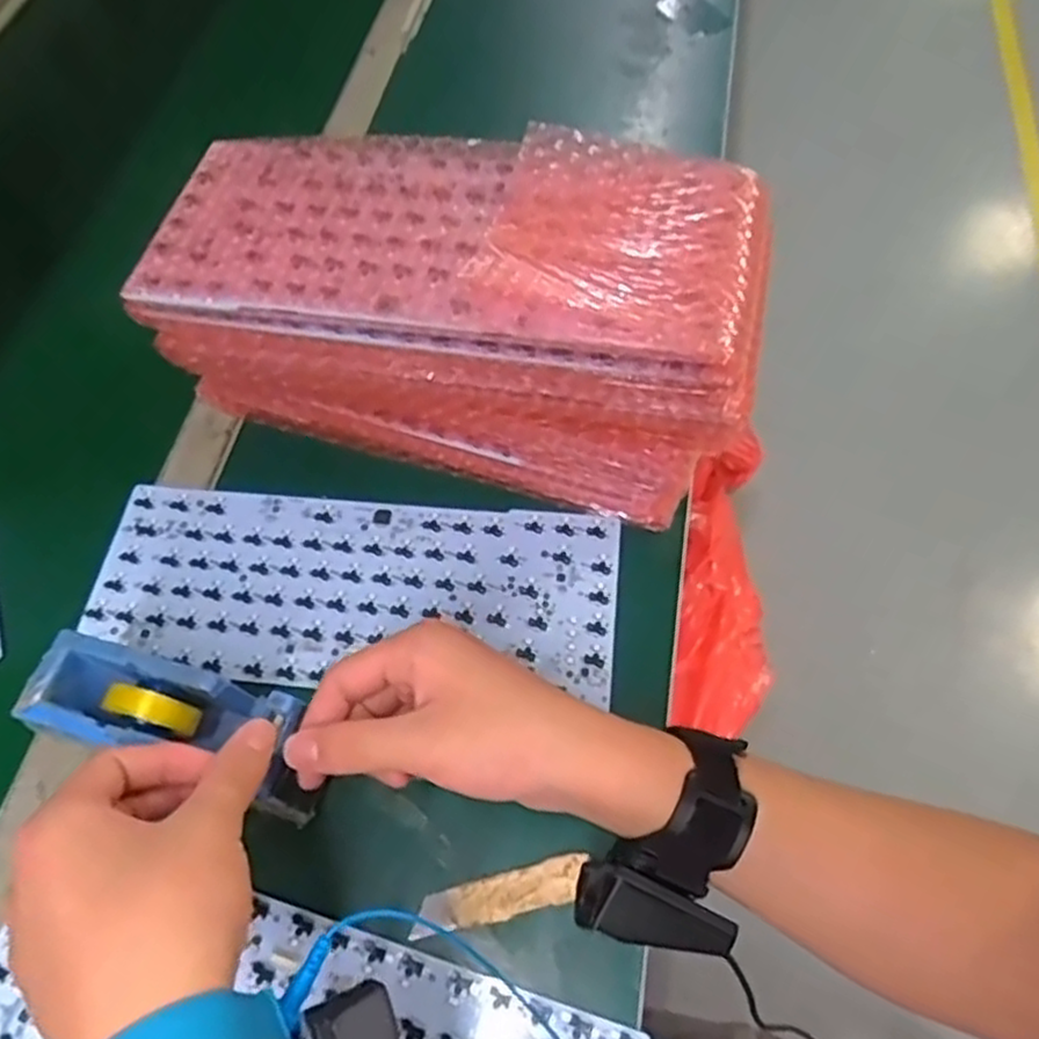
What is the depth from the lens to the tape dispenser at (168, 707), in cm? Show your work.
Opposite edges: (27, 681), (323, 789)
Physical size across the line of sight ~ 15.7 cm
Apparent size = sqrt((323 - 27)**2 + (789 - 681)**2) = 315 px
Focal length ~ 790 px
Distance from the camera = focal length * physical size / apparent size = 790 * 15.7 / 315 = 39.4 cm
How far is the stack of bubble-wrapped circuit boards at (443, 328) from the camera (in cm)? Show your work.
Opposite edges: (160, 223), (754, 389)
Physical size across the line of sight ~ 36.1 cm
Apparent size = sqrt((754 - 160)**2 + (389 - 223)**2) = 617 px
Distance from the camera = focal length * physical size / apparent size = 790 * 36.1 / 617 = 46.2 cm
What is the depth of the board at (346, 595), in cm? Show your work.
Opposite edges: (96, 578), (616, 613)
Physical size across the line of sight ~ 31.2 cm
Apparent size = sqrt((616 - 96)**2 + (613 - 578)**2) = 521 px
Distance from the camera = focal length * physical size / apparent size = 790 * 31.2 / 521 = 47.3 cm
